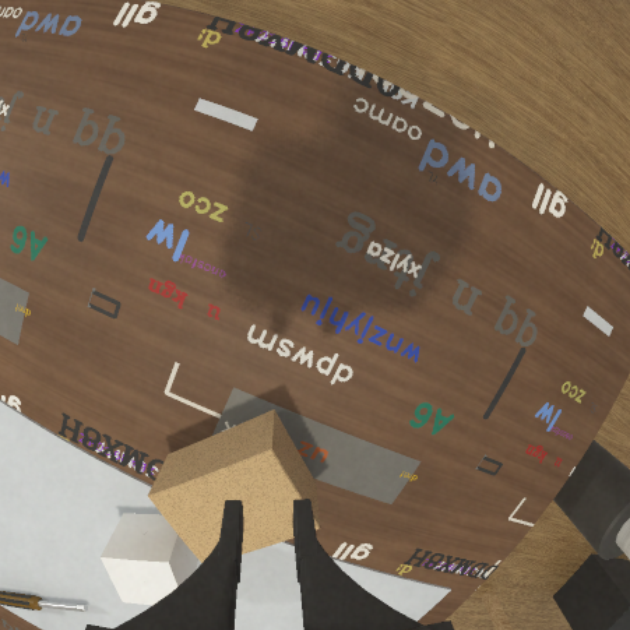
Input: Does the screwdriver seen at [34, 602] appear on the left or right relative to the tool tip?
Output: Left.
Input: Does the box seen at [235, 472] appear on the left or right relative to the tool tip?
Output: Left.
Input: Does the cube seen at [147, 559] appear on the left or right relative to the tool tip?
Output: Left.
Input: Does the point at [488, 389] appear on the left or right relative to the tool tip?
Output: Right.
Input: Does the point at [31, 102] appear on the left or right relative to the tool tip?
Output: Left.
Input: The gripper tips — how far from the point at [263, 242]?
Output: 150 mm.
